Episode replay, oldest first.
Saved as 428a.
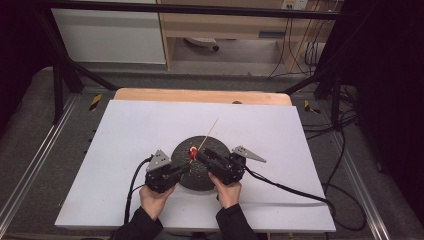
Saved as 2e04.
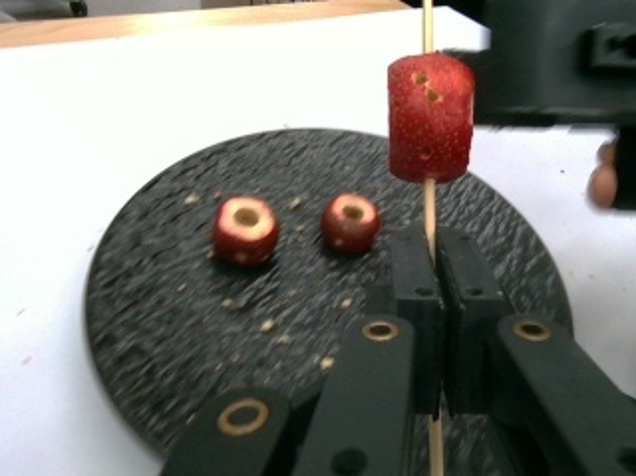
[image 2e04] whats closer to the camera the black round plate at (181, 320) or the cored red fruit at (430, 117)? The cored red fruit.
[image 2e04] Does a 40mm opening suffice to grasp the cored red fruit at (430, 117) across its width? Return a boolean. True
